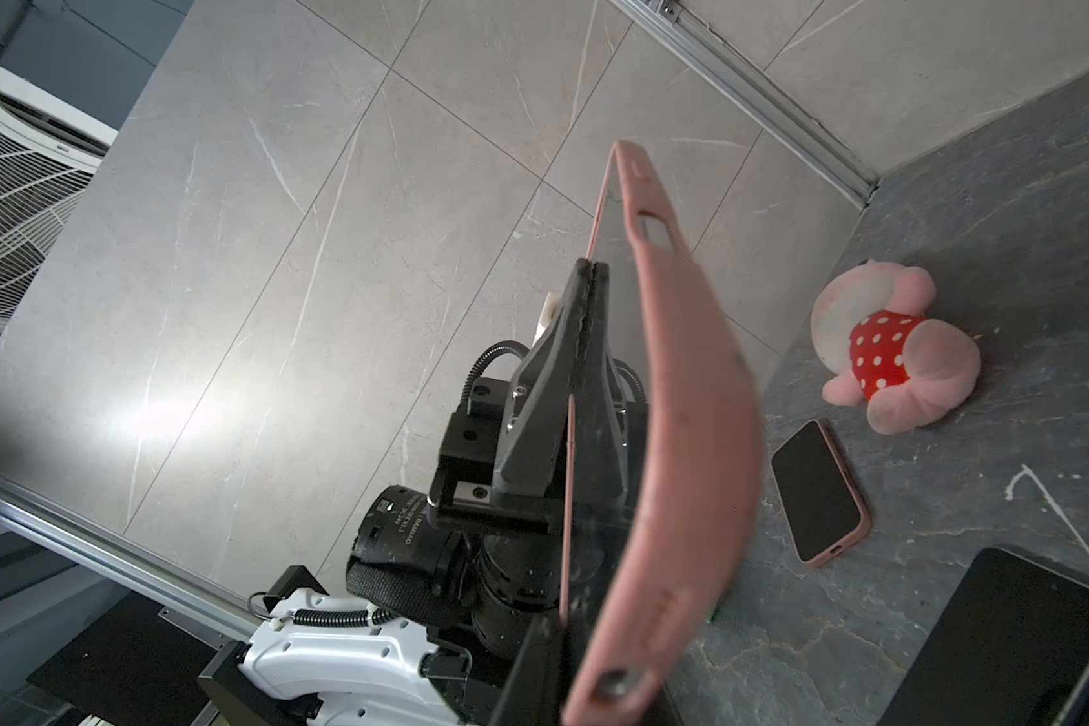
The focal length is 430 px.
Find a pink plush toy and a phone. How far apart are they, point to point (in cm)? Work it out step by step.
Pink plush toy: pixel (903, 362), depth: about 33.2 cm
Phone: pixel (821, 502), depth: about 41.0 cm
Difference in the image plane: about 12.1 cm
Depth difference = 41.0 - 33.2 = 7.8 cm
Straight-line distance = sqrt(difference in the image plane^2 + depth difference^2) = sqrt(12.1^2 + 7.8^2) = 14.4 cm
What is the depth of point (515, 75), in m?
0.631
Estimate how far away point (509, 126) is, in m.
0.633
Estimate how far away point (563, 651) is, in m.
0.080
